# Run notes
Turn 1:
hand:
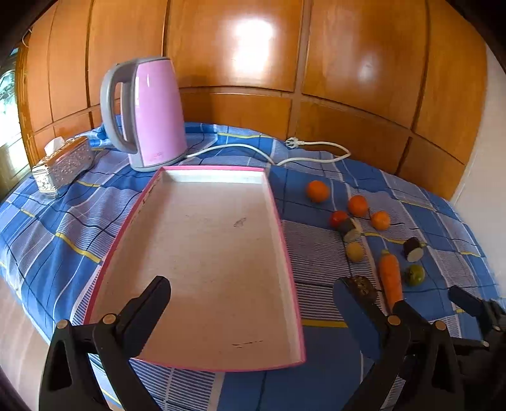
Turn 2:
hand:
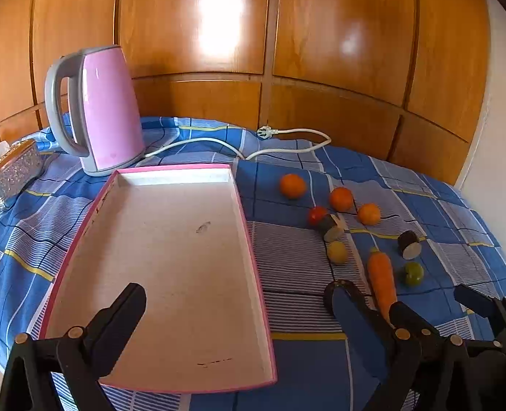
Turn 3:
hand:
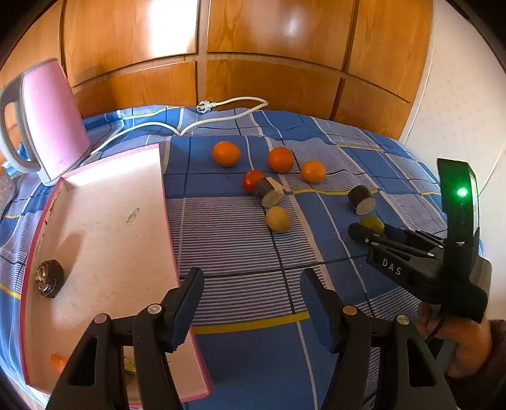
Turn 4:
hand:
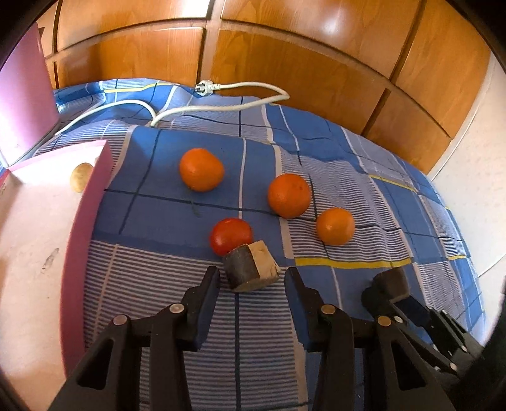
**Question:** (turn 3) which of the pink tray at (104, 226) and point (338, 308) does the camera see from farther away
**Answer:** the pink tray at (104, 226)

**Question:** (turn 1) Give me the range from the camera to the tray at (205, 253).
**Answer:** 22.0 centimetres

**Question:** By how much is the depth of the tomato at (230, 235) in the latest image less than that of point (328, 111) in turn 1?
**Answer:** 31.6 centimetres

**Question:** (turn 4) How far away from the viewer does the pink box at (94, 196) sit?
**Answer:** 11.8 centimetres

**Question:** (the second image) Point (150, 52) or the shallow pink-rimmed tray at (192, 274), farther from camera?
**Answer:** point (150, 52)

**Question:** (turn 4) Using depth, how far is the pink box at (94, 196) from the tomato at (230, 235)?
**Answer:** 11.6 centimetres

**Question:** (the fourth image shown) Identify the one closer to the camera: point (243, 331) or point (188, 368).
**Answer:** point (188, 368)

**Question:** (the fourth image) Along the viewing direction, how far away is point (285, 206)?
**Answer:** 15.9 centimetres

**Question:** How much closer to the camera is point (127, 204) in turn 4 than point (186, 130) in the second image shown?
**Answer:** 36.8 centimetres

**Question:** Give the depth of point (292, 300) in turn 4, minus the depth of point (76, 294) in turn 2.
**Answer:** -6.2 centimetres

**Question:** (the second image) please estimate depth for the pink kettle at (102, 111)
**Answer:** 28.9 centimetres

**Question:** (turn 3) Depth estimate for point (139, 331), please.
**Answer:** 5.6 centimetres

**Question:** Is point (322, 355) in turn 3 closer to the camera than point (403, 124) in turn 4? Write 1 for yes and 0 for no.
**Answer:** 1

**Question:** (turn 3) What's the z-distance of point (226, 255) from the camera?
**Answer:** 17.8 centimetres

